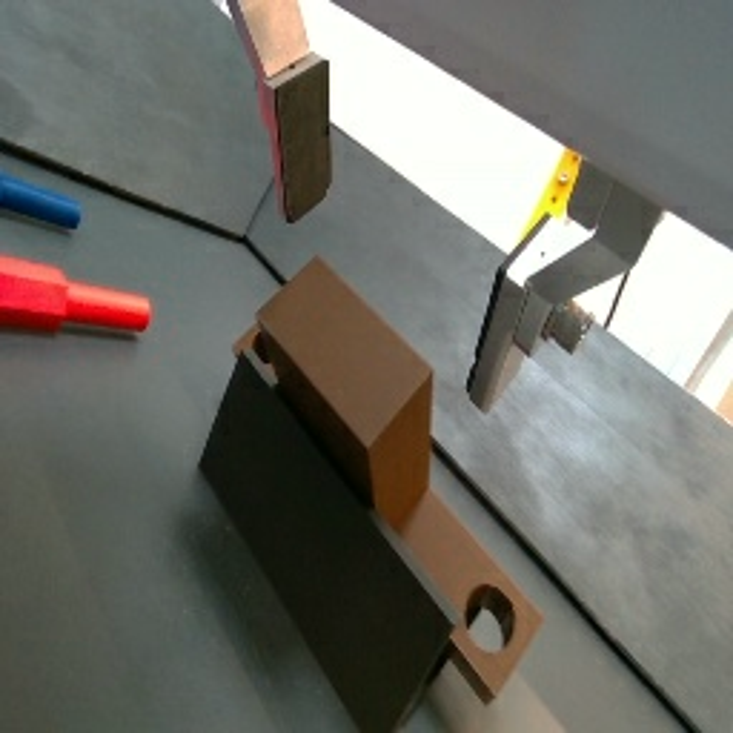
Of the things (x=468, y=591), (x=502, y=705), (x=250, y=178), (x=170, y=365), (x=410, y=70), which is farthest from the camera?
(x=410, y=70)

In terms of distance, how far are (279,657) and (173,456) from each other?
0.085 meters

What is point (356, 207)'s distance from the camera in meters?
0.538

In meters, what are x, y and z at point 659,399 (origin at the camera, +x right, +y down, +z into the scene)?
(0.272, 0.020, 0.401)

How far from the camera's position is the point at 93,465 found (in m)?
0.174

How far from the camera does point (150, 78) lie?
1.416ft

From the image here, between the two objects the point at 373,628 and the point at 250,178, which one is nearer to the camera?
the point at 373,628

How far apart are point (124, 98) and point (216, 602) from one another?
1.271ft

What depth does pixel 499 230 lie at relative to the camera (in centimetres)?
59.8

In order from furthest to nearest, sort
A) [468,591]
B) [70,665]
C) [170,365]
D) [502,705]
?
[170,365] → [502,705] → [468,591] → [70,665]

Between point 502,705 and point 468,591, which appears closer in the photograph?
point 468,591

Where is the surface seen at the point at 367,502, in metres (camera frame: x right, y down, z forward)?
(0.004, 0.036, 0.162)

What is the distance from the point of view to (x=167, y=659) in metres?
0.136

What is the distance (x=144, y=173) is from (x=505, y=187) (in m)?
0.433

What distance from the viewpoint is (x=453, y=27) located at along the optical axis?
6.9cm

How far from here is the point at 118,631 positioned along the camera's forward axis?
0.440 ft

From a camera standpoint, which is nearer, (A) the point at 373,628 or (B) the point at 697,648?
(A) the point at 373,628

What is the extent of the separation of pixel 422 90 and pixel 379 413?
0.577 m

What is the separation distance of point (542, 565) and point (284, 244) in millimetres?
364

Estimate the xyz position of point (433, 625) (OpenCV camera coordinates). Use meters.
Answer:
(0.024, 0.062, 0.144)

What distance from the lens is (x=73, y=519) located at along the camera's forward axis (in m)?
0.152

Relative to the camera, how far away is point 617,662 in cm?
30.5

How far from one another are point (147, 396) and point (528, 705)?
22.1 cm
